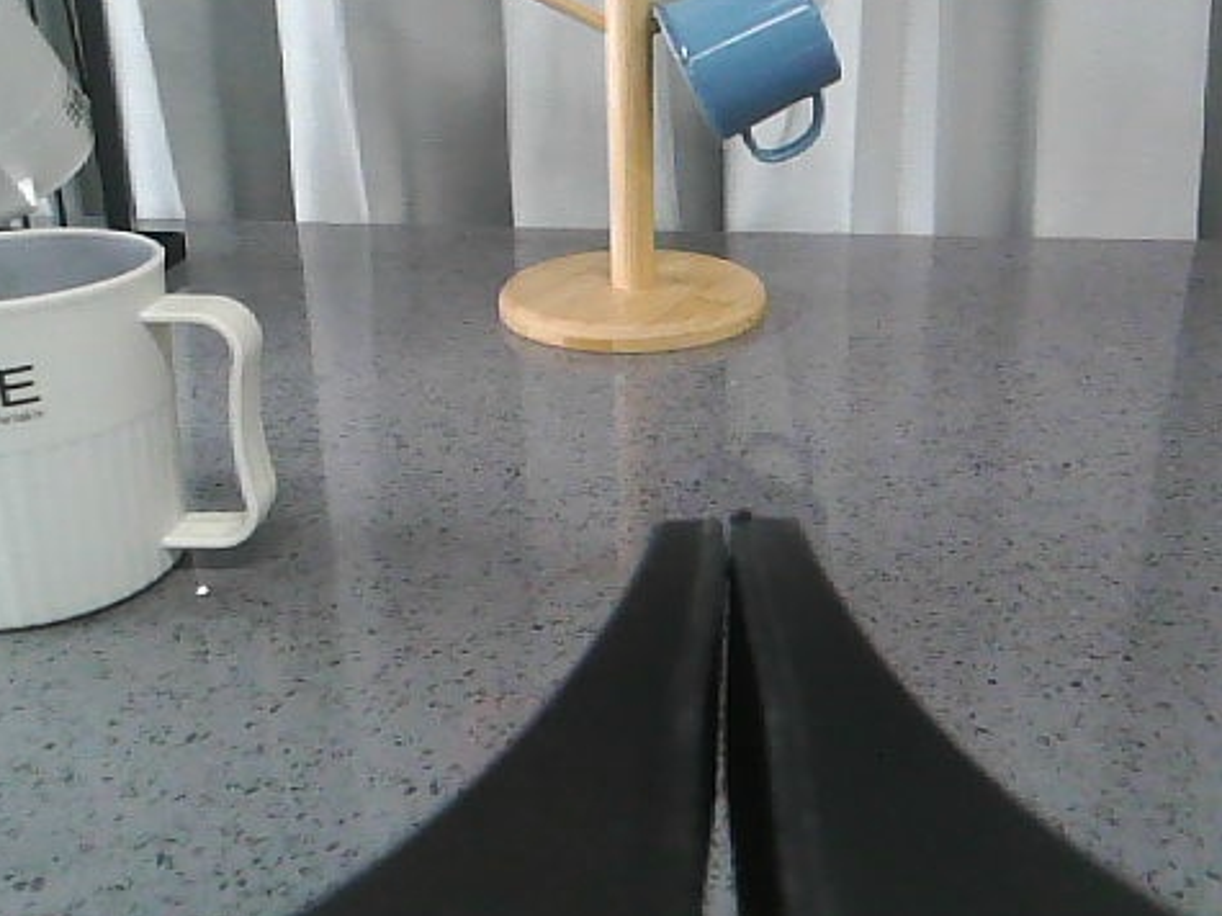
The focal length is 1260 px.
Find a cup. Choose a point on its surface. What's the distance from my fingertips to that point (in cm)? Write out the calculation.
Where the fingertips would meet: pixel (747, 649), depth ≈ 11.7 cm
Cup: pixel (47, 513), depth ≈ 34.6 cm
Ahead = object depth − fingertip depth = 34.6 − 11.7 = 22.9 cm
Right of the fingertips ≈ -18.9 cm
Down from the fingertips ≈ 2.4 cm
Total distance = √(ahead² + right² + down²) = √(22.9² + (-18.9)² + 2.4²) = 29.8 cm
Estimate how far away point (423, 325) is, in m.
0.60
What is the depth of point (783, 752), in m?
0.08
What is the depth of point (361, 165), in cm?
76.4
